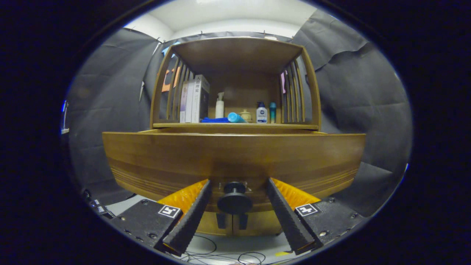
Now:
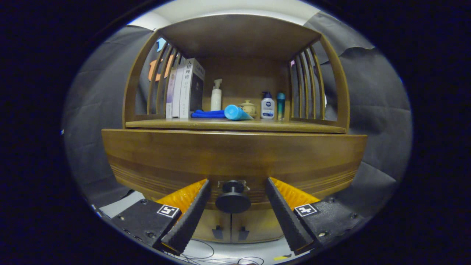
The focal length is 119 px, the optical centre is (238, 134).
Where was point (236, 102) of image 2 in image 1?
[235, 111]
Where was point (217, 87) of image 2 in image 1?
[220, 98]
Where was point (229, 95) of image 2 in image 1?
[230, 106]
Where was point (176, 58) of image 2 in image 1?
[186, 73]
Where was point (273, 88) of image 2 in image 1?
[266, 98]
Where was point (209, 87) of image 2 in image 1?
[214, 99]
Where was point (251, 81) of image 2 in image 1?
[248, 93]
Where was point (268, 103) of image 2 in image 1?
[261, 112]
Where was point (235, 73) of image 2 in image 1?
[234, 86]
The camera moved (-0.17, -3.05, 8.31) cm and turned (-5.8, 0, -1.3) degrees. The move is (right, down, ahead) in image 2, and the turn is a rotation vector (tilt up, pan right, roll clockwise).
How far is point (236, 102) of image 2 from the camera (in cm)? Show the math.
Same point in image 1: (235, 111)
Lens distortion: too large to triangulate
Depth ≈ 52.4 cm
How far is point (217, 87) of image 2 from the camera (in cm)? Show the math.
Same point in image 1: (220, 98)
Lens distortion: too large to triangulate
Depth ≈ 47.7 cm
